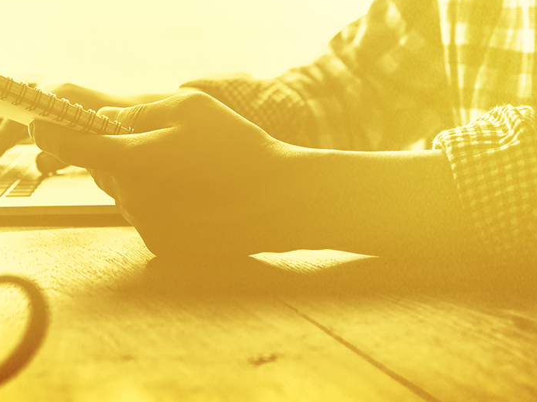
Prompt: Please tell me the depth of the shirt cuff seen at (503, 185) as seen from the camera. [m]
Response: 0.457m

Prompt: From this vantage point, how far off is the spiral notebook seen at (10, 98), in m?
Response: 0.417m

